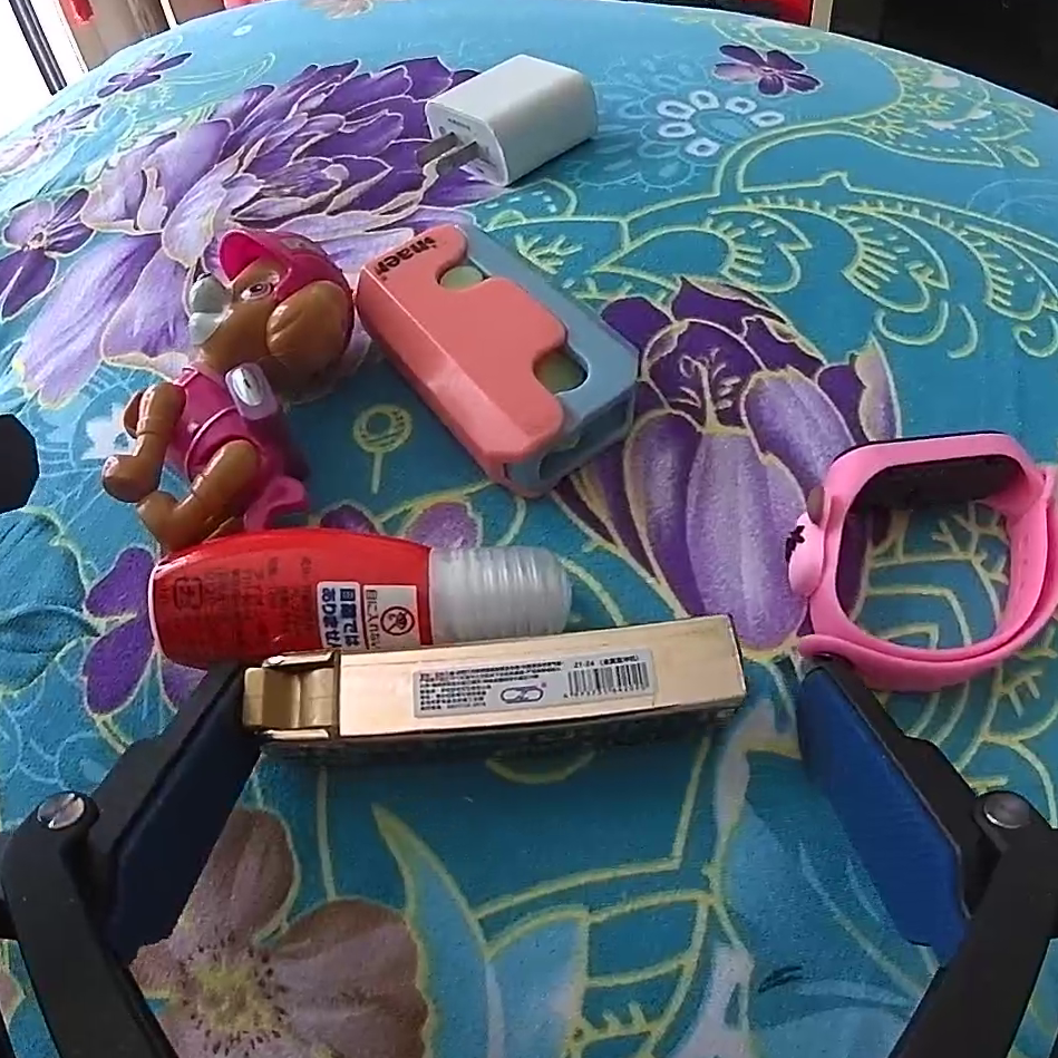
how far away is the flowered blanket at (753, 181) from the camera in this shot
1. 12.9cm
2. 8.7cm
3. 19.2cm
3

The toy dog at (245, 381) vs the gold box at (496, 693), which is nearer the lens?
1. the gold box
2. the toy dog
1

What's the range from the camera to the white charger at (513, 119)?
1. 19.1cm
2. 36.1cm
1

Do you think the red bottle at (307, 604) or the pink case at (496, 370) is closer to the camera?
1. the pink case
2. the red bottle
2

What depth would a depth sensor at the camera report for the pink watch at (937, 560)?
1. 6.5cm
2. 12.4cm
2

How far is it from the toy dog at (245, 381) over to the pink case at (496, 370)?
1. 5.1cm
2. 3.3cm
3. 12.4cm
4. 7.9cm
1

